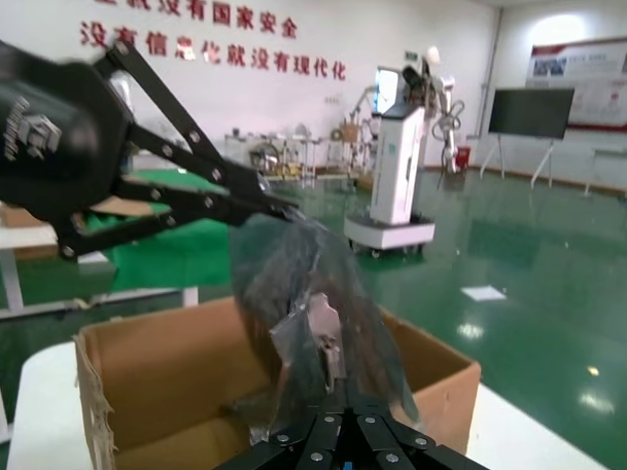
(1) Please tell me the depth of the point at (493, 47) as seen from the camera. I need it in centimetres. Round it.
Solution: 723 cm
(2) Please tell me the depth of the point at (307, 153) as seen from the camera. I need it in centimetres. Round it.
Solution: 632 cm
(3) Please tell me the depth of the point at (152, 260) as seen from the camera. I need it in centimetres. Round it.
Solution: 126 cm
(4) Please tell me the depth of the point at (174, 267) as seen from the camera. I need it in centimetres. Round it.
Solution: 132 cm
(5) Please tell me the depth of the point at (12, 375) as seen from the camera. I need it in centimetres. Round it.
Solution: 166 cm
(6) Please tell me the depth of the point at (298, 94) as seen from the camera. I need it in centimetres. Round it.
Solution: 648 cm
